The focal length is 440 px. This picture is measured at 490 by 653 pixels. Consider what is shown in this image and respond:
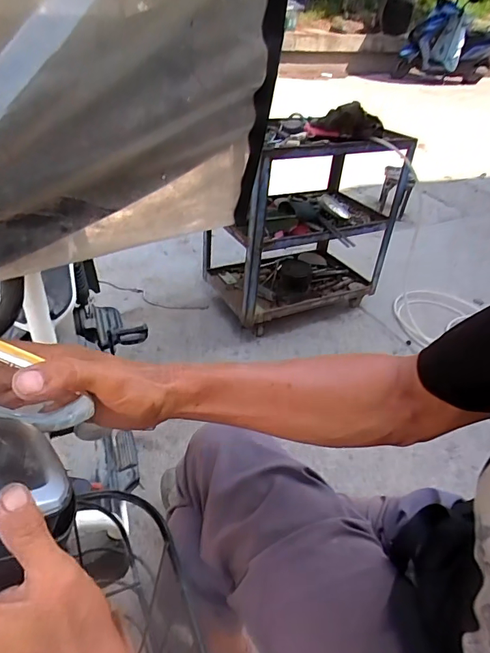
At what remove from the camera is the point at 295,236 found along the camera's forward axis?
153.6 cm

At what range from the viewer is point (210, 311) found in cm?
186.7

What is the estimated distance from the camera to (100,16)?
0.225 meters

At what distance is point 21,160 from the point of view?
253 mm

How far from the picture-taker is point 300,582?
1.484ft

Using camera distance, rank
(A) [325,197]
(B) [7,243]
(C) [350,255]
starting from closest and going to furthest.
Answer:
1. (B) [7,243]
2. (A) [325,197]
3. (C) [350,255]

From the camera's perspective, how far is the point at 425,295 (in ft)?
6.854

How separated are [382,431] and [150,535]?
896mm

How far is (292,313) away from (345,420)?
130.8 centimetres

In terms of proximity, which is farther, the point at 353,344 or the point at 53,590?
the point at 353,344

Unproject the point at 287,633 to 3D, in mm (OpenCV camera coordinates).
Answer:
(43, 311, 442)

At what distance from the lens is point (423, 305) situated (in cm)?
200.0

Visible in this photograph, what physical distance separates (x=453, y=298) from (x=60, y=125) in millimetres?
2122

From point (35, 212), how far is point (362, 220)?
1618 mm

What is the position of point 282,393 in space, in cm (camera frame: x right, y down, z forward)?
(3.3, 6.0, 39.0)

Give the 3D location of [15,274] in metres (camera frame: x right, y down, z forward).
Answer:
(-0.157, -0.036, 0.299)

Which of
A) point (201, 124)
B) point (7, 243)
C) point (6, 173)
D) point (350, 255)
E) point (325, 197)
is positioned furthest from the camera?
point (350, 255)

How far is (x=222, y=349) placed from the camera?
5.527 feet

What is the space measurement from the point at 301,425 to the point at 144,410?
0.151m

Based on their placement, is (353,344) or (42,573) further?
(353,344)

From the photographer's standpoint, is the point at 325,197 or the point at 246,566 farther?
the point at 325,197

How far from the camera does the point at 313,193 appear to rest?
1922mm

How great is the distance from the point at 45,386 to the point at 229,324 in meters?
1.535
